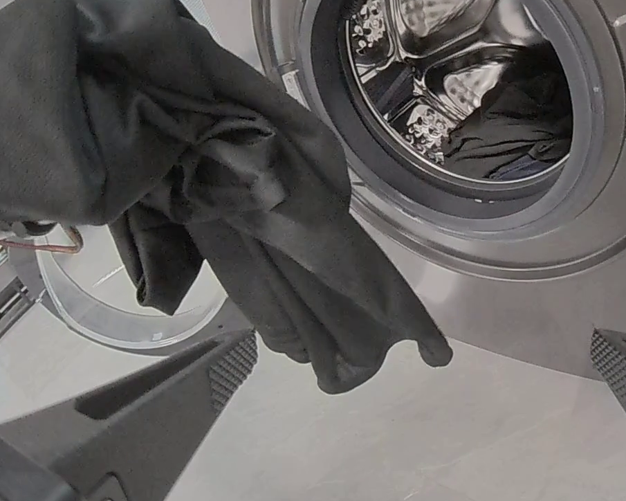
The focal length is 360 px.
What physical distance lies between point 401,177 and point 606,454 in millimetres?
464

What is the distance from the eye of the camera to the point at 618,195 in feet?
0.683

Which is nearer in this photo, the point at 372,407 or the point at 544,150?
the point at 544,150

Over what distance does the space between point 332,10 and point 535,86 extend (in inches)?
11.20

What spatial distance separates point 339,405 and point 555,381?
14.79 inches

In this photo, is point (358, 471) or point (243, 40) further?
point (358, 471)

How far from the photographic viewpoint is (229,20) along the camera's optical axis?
1.336 feet

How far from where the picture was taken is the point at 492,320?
1.566 ft

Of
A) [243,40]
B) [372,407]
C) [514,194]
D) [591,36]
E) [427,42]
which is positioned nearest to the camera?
[591,36]

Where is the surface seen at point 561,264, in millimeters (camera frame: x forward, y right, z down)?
(303, 237, 26)

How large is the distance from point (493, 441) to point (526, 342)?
0.156 m

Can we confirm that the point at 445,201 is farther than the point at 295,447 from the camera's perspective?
No

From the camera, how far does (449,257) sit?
1.422 ft

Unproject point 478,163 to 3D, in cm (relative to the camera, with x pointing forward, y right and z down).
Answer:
(43.7, 21.8, -11.1)

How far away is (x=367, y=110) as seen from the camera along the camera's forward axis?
433 millimetres

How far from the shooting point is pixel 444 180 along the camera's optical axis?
42.5 centimetres

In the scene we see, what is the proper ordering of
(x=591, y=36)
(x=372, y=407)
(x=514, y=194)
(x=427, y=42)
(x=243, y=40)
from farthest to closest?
(x=372, y=407) > (x=427, y=42) > (x=243, y=40) > (x=514, y=194) > (x=591, y=36)

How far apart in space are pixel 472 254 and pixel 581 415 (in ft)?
0.986

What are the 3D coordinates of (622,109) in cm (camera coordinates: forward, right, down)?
(16.4, 19.8, -8.2)

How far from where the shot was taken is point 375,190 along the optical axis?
447 mm

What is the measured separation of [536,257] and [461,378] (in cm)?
32.8

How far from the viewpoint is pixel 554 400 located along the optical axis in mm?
454

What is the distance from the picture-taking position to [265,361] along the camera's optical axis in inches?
34.07
